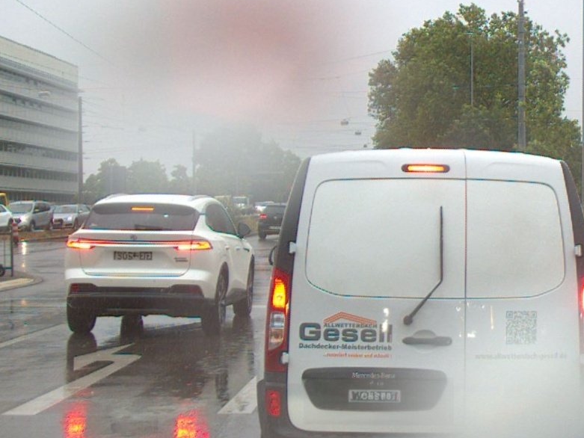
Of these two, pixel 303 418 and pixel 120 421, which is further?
pixel 120 421

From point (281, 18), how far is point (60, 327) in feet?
34.6

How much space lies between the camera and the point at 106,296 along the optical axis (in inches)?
571

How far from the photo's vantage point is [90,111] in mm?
14696

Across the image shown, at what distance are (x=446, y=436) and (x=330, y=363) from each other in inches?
25.1

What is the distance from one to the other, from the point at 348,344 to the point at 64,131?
372 inches

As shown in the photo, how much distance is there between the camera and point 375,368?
572cm

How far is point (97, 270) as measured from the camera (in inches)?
574

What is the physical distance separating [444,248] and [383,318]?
0.43 m

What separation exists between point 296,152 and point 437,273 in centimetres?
87

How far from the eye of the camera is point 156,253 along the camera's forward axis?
14.5 metres

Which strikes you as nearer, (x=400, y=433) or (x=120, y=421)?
(x=400, y=433)

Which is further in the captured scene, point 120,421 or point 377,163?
point 120,421

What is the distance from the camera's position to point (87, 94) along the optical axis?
1452 cm

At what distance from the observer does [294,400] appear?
581cm

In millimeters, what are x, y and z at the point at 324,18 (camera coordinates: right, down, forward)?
(152, -889, 5640)

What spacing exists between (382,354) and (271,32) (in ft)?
5.09

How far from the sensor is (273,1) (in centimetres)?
580

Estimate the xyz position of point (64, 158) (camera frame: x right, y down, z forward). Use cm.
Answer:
(-258, -67, 1437)

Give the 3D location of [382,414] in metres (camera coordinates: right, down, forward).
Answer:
(0.42, 0.88, 5.71)

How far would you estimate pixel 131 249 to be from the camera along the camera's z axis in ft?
47.6
